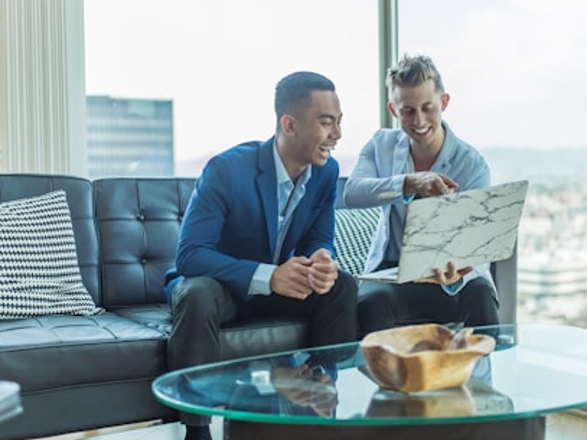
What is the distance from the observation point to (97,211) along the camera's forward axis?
9.05 feet

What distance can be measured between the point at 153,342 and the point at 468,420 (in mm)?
1032

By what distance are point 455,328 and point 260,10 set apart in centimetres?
209

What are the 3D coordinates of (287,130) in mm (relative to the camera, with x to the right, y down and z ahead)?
(-17, -267, 2369)

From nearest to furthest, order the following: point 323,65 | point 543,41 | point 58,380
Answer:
point 58,380
point 543,41
point 323,65

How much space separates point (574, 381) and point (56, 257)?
62.9 inches

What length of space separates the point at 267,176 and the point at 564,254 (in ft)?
4.24

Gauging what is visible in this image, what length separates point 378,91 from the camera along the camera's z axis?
384 cm

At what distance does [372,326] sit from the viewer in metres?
2.35

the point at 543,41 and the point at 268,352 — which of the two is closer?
the point at 268,352

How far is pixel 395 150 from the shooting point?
8.39 ft

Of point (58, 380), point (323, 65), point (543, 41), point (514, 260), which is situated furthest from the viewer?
point (323, 65)

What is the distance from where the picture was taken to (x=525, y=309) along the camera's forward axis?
3158mm

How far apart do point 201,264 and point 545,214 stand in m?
1.47

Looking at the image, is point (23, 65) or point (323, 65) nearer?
point (23, 65)

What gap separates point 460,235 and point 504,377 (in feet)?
1.49

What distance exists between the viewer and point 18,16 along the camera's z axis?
301 centimetres

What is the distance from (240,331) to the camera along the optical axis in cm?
220

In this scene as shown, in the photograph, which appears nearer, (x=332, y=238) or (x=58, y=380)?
(x=58, y=380)

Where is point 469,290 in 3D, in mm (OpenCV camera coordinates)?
(521, 209, 2343)

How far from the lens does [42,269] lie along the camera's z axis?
2448 millimetres

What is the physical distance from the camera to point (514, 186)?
203 cm

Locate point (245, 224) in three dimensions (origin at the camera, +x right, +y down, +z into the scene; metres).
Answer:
(-0.14, 0.01, 2.36)
